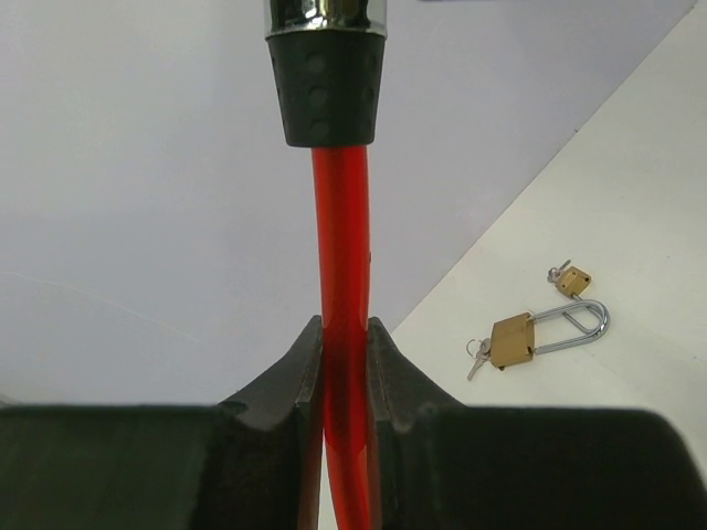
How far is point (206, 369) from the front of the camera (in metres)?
0.639

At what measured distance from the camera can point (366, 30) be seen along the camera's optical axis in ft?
0.259

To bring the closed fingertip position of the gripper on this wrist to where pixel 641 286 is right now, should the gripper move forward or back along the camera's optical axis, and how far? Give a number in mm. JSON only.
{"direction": "forward", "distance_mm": 259}

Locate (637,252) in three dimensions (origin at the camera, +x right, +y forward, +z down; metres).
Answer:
(0.287, 0.432, -0.019)

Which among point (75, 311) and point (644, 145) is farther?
point (75, 311)

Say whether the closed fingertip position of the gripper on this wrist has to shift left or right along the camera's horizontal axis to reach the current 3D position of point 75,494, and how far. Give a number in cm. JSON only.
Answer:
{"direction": "left", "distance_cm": 1.6}

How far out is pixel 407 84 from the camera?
55.6 cm

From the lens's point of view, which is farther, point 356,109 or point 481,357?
point 481,357

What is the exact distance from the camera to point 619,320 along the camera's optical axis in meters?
0.404

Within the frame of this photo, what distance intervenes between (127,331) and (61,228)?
0.524ft

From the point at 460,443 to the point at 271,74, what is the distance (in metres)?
0.556

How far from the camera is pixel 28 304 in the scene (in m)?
0.549

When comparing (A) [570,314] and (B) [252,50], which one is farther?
(B) [252,50]

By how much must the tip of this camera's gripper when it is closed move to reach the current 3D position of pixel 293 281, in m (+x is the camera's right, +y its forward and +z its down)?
(-0.087, 0.469, -0.005)

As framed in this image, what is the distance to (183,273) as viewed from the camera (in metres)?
0.580

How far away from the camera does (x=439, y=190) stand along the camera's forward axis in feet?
2.029

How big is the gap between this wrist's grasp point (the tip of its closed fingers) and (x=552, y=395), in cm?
33.8

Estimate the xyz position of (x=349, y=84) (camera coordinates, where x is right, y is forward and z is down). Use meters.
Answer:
(-0.001, 0.082, -0.036)

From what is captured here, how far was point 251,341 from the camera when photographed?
2.094 feet

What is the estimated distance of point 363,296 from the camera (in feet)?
0.360

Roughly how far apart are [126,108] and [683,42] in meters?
0.725

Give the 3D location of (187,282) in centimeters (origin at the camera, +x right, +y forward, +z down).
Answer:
(-23.1, 58.5, 1.5)

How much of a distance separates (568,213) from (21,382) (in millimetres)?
766

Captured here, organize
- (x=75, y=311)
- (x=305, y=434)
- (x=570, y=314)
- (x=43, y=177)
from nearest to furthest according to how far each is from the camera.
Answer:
1. (x=305, y=434)
2. (x=570, y=314)
3. (x=43, y=177)
4. (x=75, y=311)

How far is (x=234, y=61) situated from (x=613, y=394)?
52.7 cm

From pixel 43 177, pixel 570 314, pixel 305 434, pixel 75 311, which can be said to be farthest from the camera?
pixel 75 311

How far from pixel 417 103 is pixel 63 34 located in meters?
0.413
